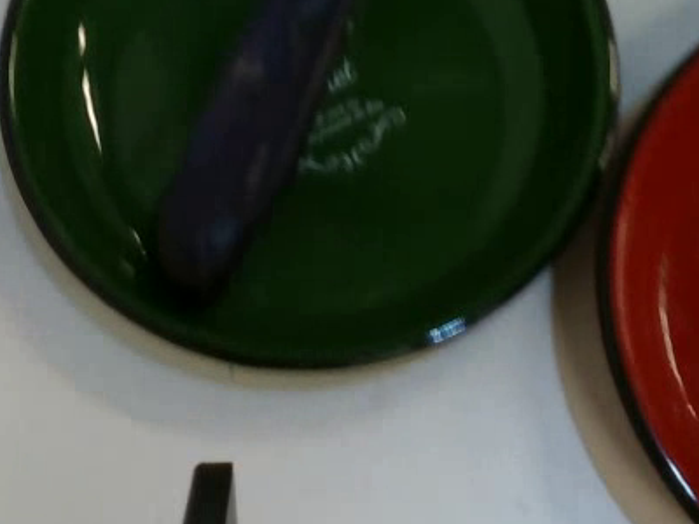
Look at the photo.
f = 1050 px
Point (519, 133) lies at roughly 408mm from the camera.
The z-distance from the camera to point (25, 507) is 364mm.
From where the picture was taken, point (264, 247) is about 395mm away.
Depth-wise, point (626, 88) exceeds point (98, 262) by 57mm.
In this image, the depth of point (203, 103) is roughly 411mm.
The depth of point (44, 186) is 373mm.
